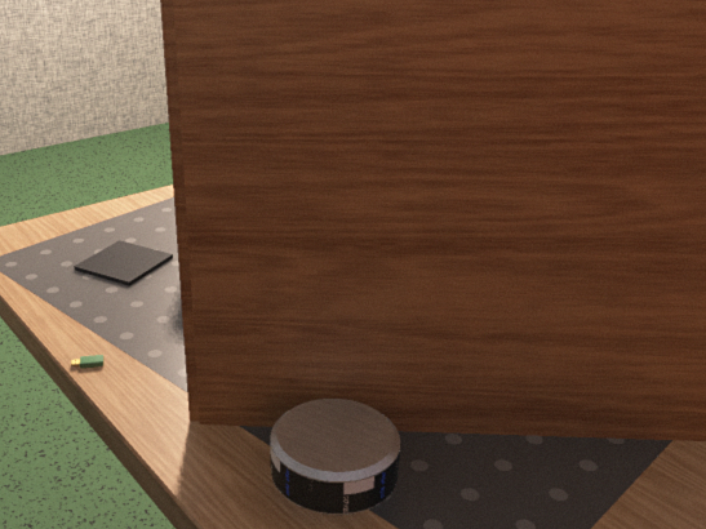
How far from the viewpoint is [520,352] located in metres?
0.57

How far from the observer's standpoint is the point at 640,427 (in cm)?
60.3

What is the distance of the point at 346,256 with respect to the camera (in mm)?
538

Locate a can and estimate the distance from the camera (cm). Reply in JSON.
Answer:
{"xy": [334, 456], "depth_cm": 51.9}

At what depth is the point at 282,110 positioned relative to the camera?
49.4 centimetres

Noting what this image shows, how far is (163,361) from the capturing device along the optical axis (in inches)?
26.30

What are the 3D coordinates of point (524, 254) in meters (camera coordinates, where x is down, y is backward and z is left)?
(-0.006, -0.541, -0.108)

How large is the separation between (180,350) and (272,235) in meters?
0.20

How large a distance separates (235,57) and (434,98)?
0.12 m

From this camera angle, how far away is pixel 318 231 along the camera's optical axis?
53.0 cm

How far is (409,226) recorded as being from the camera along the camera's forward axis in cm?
53.0

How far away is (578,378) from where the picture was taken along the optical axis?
584 mm

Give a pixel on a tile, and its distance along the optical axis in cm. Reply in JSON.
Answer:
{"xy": [123, 262], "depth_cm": 81.9}

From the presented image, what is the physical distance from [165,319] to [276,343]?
0.658ft

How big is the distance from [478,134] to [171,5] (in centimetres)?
19.5

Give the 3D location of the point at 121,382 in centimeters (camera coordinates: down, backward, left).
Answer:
(9.4, -63.9, 18.3)

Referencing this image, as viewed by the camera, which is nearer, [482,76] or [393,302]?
[482,76]
